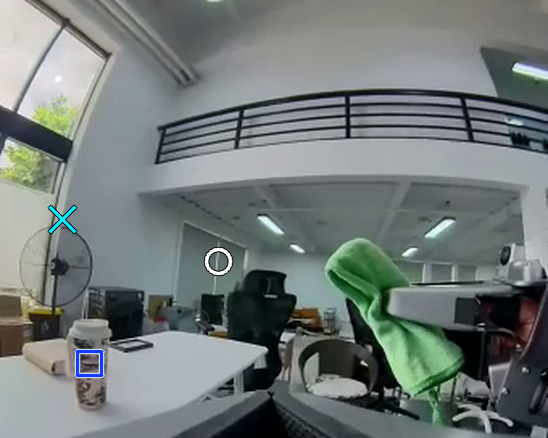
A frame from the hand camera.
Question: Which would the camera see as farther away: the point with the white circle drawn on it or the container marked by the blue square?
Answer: point with the white circle drawn on it

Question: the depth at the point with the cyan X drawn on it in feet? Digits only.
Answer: 8.3

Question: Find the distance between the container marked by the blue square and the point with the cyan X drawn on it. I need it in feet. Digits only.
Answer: 10.4

